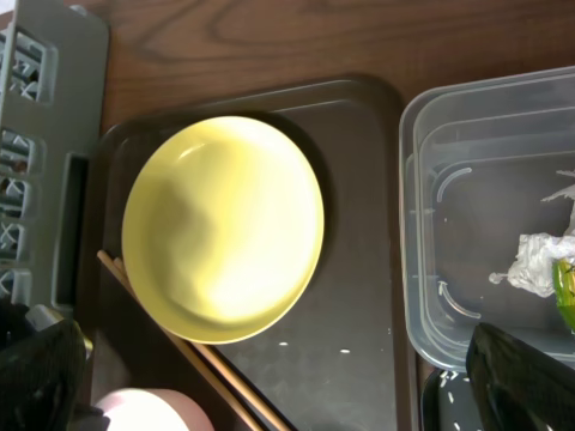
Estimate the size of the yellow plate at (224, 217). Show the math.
Physical span ≈ 18.6 cm
Opposite edges: (222, 117), (222, 343)
Span in pixels = 343 - 117 = 226 px
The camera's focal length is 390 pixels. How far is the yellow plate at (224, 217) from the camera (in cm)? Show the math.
Depth = focal length × physical span / span in pixels = 390 × 18.6 / 226 = 32.1 cm
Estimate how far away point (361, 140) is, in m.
0.303
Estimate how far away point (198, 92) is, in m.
0.375
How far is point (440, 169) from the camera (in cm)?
27.3
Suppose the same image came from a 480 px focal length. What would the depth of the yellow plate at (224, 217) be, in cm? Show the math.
Depth = focal length × physical span / span in pixels = 480 × 18.6 / 226 = 39.5 cm
